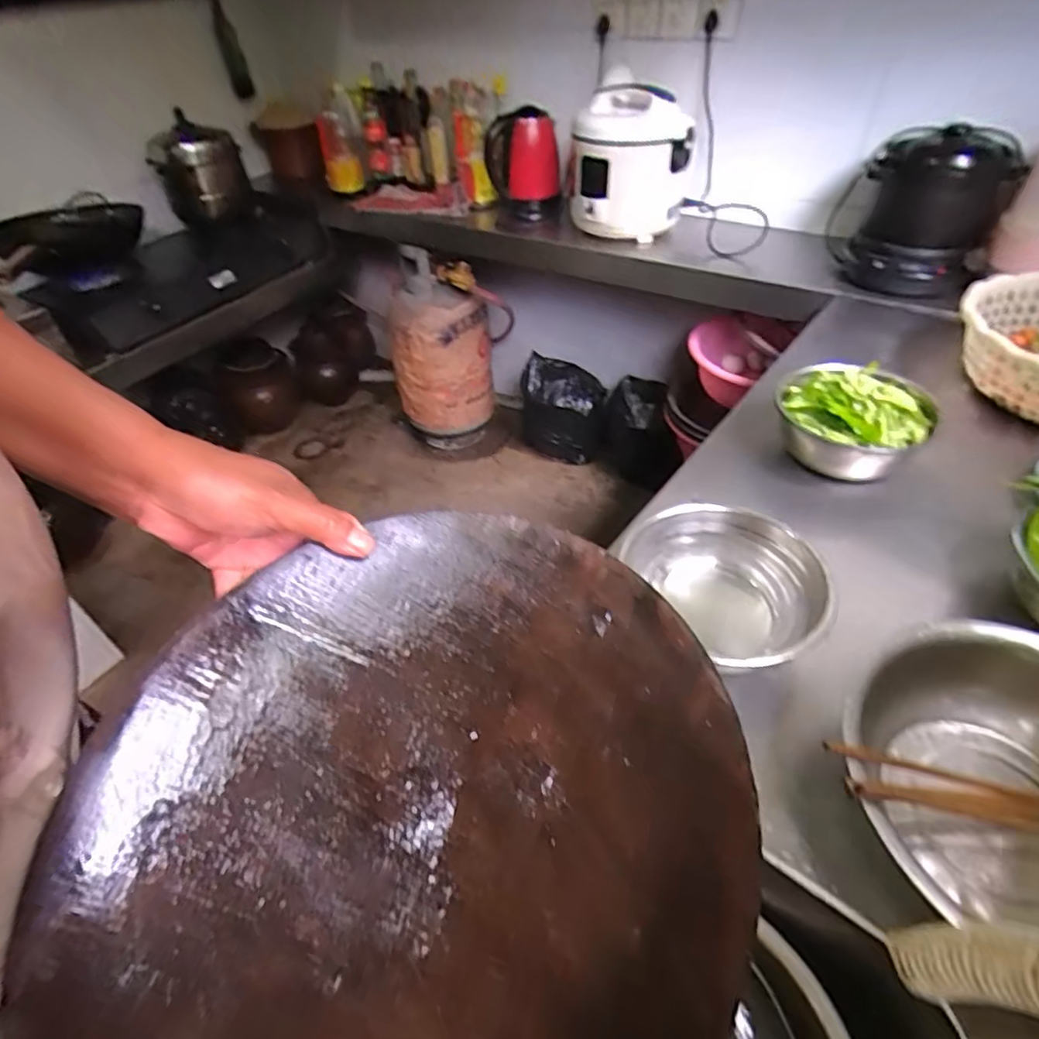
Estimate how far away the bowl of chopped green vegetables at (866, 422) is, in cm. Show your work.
Opposite edges: (780, 420), (938, 420)
Actual size ~ 20.3 cm
Size in pixels = 938 - 780 = 158 px
Focal length ~ 590 px
Depth = focal length * actual size / size in pixels = 590 * 20.3 / 158 = 75.8 cm
